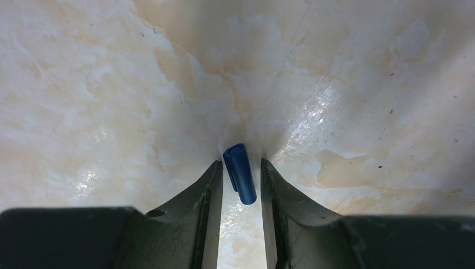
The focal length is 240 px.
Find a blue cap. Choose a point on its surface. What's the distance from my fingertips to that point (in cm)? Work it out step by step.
Where the fingertips would meet: pixel (241, 166), depth ≈ 14.9 cm
Blue cap: pixel (241, 179), depth ≈ 14.7 cm
Forward = object depth - fingertip depth = 14.7 - 14.9 = -0.2 cm
Right of the fingertips ≈ 0.0 cm
Down from the fingertips ≈ 0.8 cm
Straight-line distance = √(forward² + right² + down²) = √((-0.2)² + 0.0² + 0.8²) = 0.8 cm
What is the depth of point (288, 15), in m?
0.108
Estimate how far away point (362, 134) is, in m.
0.137
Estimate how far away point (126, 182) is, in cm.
16.4
